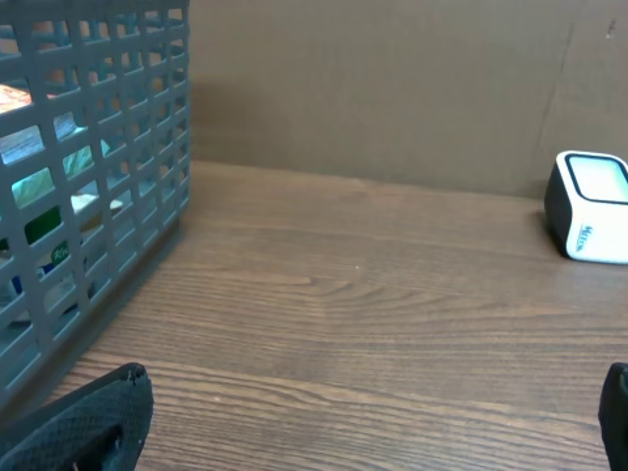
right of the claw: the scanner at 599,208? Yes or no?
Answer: Yes.
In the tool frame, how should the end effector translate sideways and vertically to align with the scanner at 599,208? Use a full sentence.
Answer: In the gripper's frame, pointing the fingers straight at the scanner at 599,208 calls for a shift of 24.6 cm right and 9.9 cm down.
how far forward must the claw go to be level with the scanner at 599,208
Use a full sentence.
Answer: Along where the gripper points, the separation between its tips and the scanner at 599,208 is 34.8 cm.
